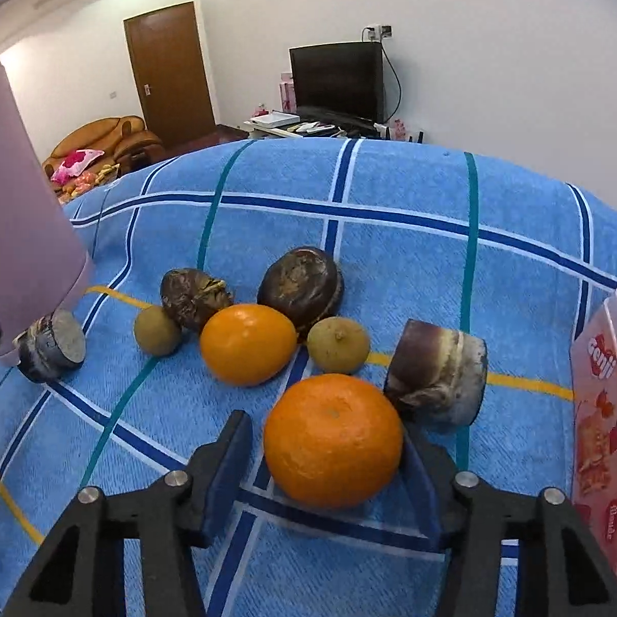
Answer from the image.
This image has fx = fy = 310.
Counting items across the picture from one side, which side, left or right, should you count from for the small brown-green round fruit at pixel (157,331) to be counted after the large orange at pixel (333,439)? Right
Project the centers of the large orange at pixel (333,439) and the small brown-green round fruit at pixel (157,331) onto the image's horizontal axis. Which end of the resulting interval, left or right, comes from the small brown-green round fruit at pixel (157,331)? Left
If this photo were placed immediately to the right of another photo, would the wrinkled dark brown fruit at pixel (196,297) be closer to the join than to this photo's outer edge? Yes
